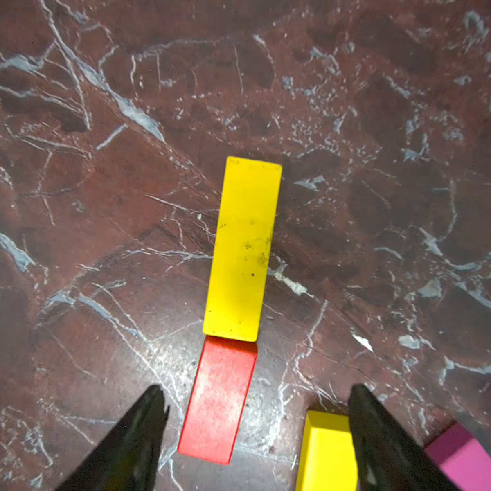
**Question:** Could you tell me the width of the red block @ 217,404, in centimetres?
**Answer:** Measured across, the red block @ 217,404 comes to 2.9 centimetres.

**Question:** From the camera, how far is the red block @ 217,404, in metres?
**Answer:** The range from the camera to the red block @ 217,404 is 0.149 metres.

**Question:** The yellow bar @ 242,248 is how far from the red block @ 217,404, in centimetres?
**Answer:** Taking depth into account, the red block @ 217,404 and the yellow bar @ 242,248 are 8.0 centimetres apart.

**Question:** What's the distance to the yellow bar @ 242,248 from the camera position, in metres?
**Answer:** The distance from the camera to the yellow bar @ 242,248 is 0.147 metres.

